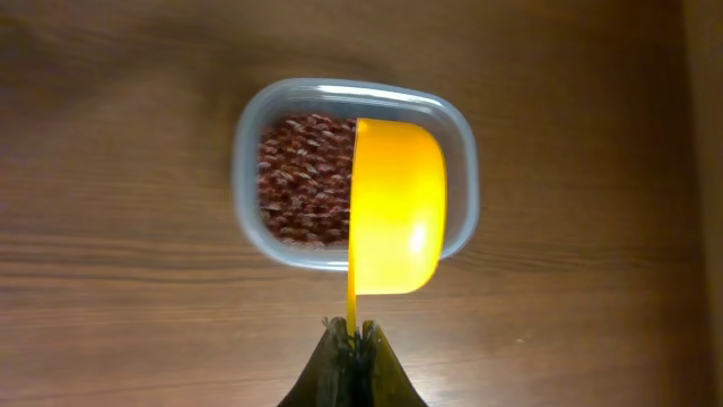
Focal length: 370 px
Q1. Is it more than 17 inches from the camera to the surface at x=94, y=188? True or false?
A1. False.

Q2. More than 5 inches between the camera and the surface at x=343, y=241? True or false?
A2. True.

Q3. Taking depth into account, what's the distance between the surface at x=524, y=129 and the surface at x=338, y=44? I need it in inches. Round it. Reply in plain English.
A3. They're about 8 inches apart.

Q4. Is it the surface at x=524, y=129 or the surface at x=338, y=44 that's farther from the camera? Reply in plain English.
A4. The surface at x=524, y=129 is further.

Q5. Find the distance between the surface at x=444, y=356 and the camera. I need it in inches. Round it. Reply in plain English.
A5. Around 13 inches.

Q6. Depth to the surface at x=106, y=124, please. I need it in inches. Round it. Reply in plain English.
A6. Roughly 10 inches.

Q7. Distance between the surface at x=59, y=105 and the surface at x=343, y=241 please
I need it in inches. Round it. Reply in plain English.
A7. That's roughly 9 inches.

Q8. Report the depth value at the surface at x=59, y=105. I need it in inches. Round it. Reply in plain English.
A8. Depth: 10 inches.

